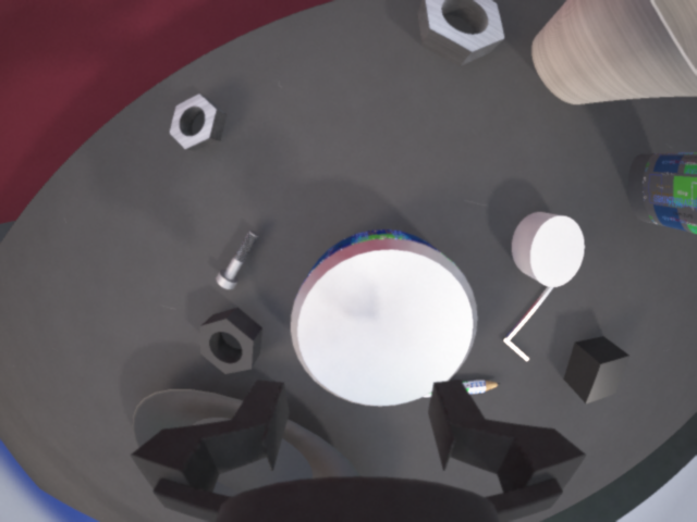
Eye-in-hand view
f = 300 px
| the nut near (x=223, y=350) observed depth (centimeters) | 16.1 |
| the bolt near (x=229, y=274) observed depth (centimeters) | 14.9 |
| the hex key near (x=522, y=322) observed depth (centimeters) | 15.5 |
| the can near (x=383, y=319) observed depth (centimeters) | 12.3 |
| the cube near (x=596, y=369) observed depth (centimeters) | 13.4 |
